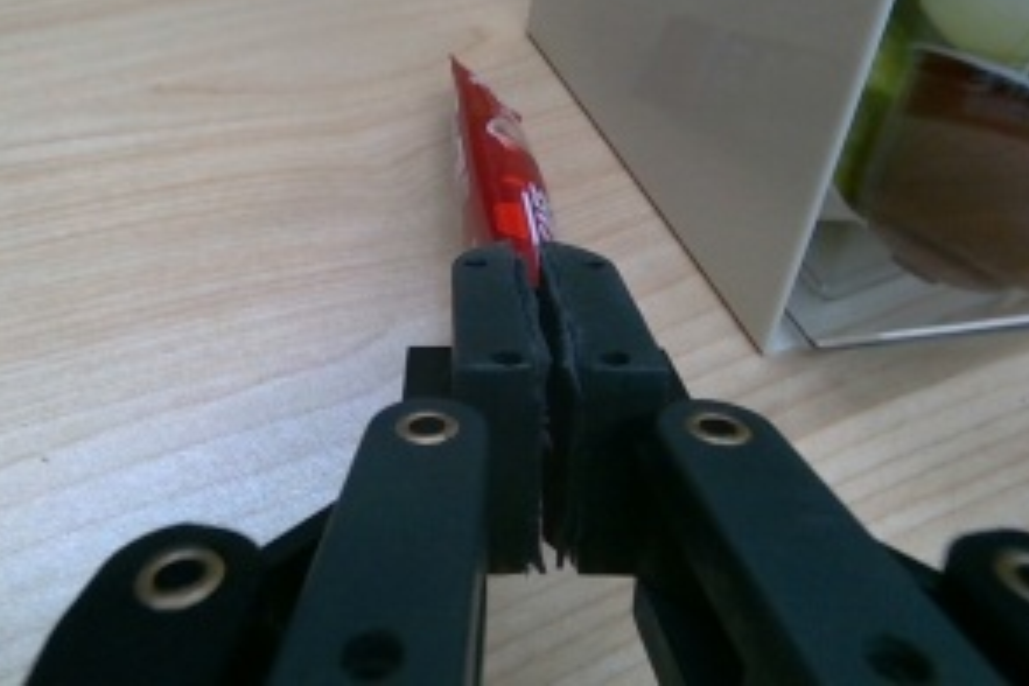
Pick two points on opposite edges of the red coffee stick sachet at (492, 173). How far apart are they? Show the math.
Physical size ≈ 1.7 cm
Edges: (459, 177), (536, 168)
Size in the image = √((536 - 459)² + (177 - 168)²) = 78 px
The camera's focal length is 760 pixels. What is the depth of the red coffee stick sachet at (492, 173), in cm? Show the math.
Depth = focal length · physical size / size in the image = 760 · 1.7 / 78 = 16.6 cm
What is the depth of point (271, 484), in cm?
14.6
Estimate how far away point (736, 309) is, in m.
0.175
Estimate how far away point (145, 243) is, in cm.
17.6
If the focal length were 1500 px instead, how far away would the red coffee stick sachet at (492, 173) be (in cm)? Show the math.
Depth = focal length · physical size / size in the image = 1500 · 1.7 / 78 = 32.7 cm
